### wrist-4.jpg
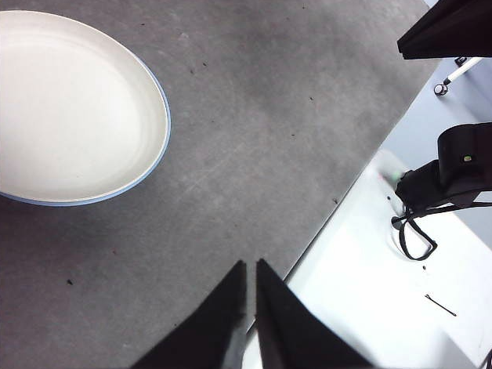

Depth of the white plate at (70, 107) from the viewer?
34.1 cm
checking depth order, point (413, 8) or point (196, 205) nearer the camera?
point (196, 205)
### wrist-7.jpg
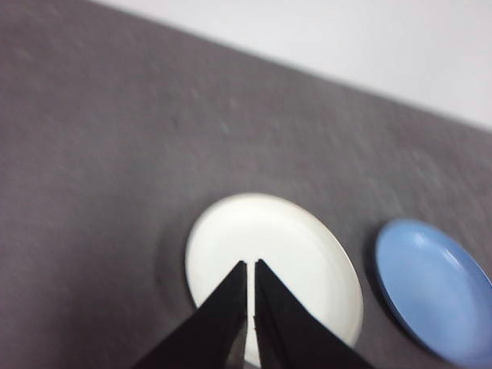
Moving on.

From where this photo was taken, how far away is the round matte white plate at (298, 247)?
44.8 cm
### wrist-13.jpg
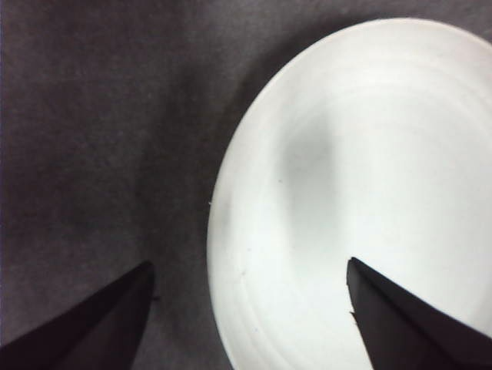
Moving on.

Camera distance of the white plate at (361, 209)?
18.1 cm
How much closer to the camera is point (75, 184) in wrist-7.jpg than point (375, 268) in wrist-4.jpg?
6.6 cm
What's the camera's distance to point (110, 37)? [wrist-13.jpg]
15.3 cm
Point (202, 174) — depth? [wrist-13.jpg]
16.3 cm
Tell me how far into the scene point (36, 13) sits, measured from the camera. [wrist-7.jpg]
55.0 cm
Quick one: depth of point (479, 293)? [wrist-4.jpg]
52.0 cm
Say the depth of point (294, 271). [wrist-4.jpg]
40.6 cm
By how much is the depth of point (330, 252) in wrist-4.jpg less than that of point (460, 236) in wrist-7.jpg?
16.7 cm
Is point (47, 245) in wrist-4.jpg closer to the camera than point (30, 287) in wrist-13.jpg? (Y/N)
N
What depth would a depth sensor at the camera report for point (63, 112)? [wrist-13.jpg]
14.8 cm
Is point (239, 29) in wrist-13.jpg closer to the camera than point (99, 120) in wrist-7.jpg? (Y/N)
Y
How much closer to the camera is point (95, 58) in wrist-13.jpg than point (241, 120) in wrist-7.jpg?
42.2 cm
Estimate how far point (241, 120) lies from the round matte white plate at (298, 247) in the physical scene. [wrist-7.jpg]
23.0 cm
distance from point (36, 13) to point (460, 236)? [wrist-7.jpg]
75.5 cm
